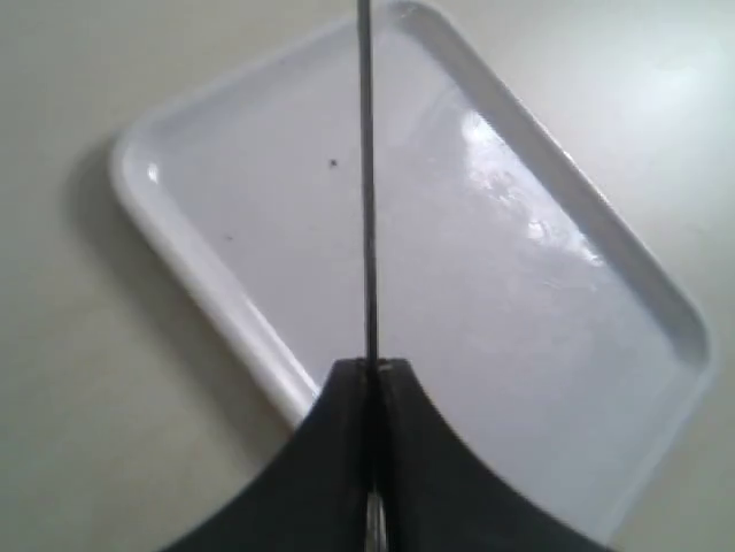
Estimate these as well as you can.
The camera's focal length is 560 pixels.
Q: Find the distance between the spot at pixel 470,460 and the spot at pixel 26,25. Report lengths in inches.
A: 10.2
Q: Estimate the real-world distance between the spot at pixel 70,465 and the spot at pixel 513,113. Report lengths in inches.
A: 10.1
Q: As seen in the photo, which lies farther from the camera: the spot at pixel 70,465 or the spot at pixel 470,460?
A: spot at pixel 70,465
Q: Find the distance between the spot at pixel 718,416 and the camera. Report lengths in inches.
A: 11.2
Q: Can you see whether the spot at pixel 513,113 or the spot at pixel 26,25 is farther from the camera?
A: spot at pixel 513,113
